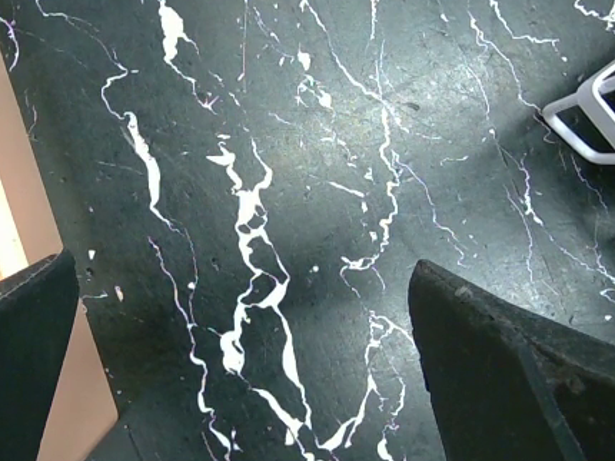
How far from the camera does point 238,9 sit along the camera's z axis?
27.0cm

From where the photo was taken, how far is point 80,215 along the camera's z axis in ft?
0.894

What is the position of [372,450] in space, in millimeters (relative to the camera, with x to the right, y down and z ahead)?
(30, 105, 277)

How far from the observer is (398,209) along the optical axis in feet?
0.898

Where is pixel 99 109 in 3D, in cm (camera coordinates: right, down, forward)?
(-10.5, -6.1, 27.1)

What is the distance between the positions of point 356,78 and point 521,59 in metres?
0.077

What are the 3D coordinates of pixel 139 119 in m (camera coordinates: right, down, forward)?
(-0.084, -0.055, 0.271)

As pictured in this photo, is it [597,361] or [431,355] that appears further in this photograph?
[431,355]

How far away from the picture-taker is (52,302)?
126 millimetres

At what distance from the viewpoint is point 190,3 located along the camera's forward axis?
0.885 feet

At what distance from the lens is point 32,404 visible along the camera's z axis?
116 millimetres

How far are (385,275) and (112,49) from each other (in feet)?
0.576

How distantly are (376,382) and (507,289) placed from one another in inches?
2.96

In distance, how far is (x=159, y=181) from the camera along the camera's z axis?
27.2 centimetres

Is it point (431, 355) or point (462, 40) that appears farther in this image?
point (462, 40)

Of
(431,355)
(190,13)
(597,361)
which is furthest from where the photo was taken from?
(190,13)

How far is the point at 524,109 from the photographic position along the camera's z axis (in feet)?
0.895

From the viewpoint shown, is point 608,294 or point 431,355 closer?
point 431,355

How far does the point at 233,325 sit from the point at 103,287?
0.068 m

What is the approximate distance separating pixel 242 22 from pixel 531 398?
23.1cm

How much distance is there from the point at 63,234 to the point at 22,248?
4.2cm

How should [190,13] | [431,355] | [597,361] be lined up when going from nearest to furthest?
[597,361] < [431,355] < [190,13]

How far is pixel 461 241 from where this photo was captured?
0.275 metres
